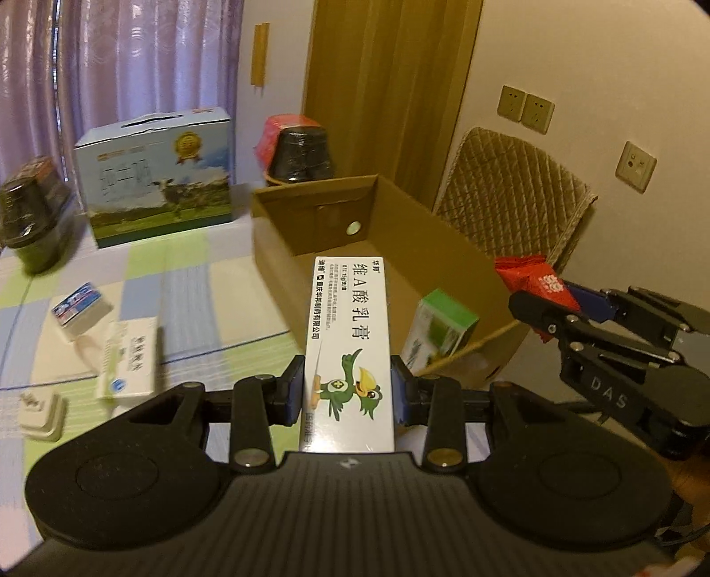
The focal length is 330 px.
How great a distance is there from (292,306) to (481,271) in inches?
9.14

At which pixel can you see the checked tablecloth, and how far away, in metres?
(186,275), 0.476 metres

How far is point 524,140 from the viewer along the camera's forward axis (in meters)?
0.74

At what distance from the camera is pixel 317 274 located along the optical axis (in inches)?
6.89

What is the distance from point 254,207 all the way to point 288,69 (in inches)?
21.25

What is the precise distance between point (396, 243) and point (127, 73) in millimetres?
1358

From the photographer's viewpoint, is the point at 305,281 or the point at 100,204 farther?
the point at 100,204

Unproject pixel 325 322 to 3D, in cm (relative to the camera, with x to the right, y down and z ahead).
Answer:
(-1.1, 1.9, 15.5)

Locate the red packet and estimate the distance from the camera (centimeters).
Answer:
[532, 275], 18.8 centimeters

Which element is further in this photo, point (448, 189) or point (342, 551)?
point (448, 189)

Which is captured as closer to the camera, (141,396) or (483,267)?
(141,396)

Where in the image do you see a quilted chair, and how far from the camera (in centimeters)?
(510, 199), 76.9 centimeters

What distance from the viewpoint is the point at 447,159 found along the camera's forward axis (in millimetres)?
1001

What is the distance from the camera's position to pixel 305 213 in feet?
1.64

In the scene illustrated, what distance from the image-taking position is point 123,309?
0.40 m

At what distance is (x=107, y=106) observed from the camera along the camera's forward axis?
3.236ft

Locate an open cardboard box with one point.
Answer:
(310, 202)

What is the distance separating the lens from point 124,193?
45.7cm

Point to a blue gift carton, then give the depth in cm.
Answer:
(155,173), 46.6 cm

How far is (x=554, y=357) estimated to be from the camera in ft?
2.63

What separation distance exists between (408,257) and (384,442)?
1.371 ft

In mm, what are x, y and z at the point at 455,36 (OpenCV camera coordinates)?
(302, -696, 714)

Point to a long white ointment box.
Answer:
[349,337]
